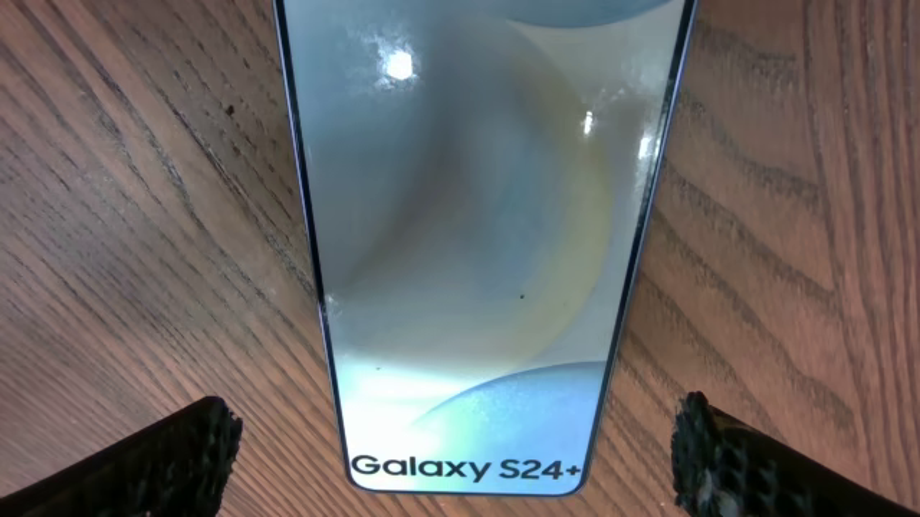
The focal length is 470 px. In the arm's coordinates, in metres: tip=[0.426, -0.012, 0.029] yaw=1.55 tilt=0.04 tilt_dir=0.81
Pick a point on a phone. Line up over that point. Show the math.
Phone: pixel (480, 108)
Spot straight below the gripper: (455, 348)
Gap right in the image: about 0.005 m
Gap up in the image: about 0.058 m
Image right, in the arm's axes = (cos(yaw), sin(yaw)) = (cos(1.55), sin(1.55)) = (0.021, 1.000)
Image up, in the arm's axes = (-sin(yaw), cos(yaw)) = (-1.000, 0.021)
Move = gap right * image right + gap up * image up = 0.005 * (0.021, 1.000) + 0.058 * (-1.000, 0.021) = (-0.058, 0.006) m
Goal = tip + move = (0.426, -0.012) + (-0.058, 0.006) = (0.368, -0.006) m
Distance to move = sqrt((-0.058)^2 + 0.006^2) = 0.058 m
Lined up already (within 0.02 m)? 0.058 >= 0.02, so no
